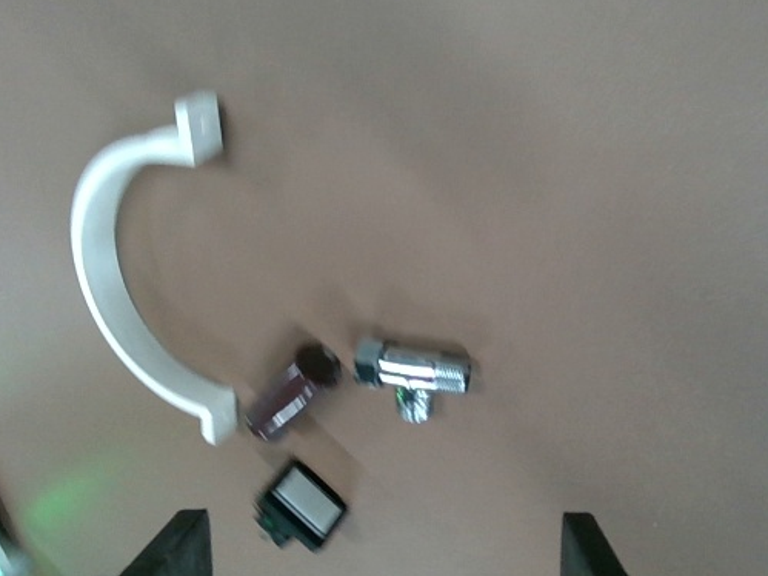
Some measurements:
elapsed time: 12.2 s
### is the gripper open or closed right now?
it's open, with its two dark fingers well apart.

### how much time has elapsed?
12.2 s have elapsed.

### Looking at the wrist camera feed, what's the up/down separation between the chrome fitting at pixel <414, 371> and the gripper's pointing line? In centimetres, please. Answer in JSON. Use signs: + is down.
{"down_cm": -2.4}

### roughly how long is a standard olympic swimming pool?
about 50 metres

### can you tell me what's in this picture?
a white curved bracket, a small dark vial-like item with a label, a shiny chrome fitting and a small black module with a pale grey face are lying on a plain brownish surface, with dark gripper tips at the bottom edge.

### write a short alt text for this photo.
a few small hardware bits scattered on a plain surface, seen from a gripper's camera.

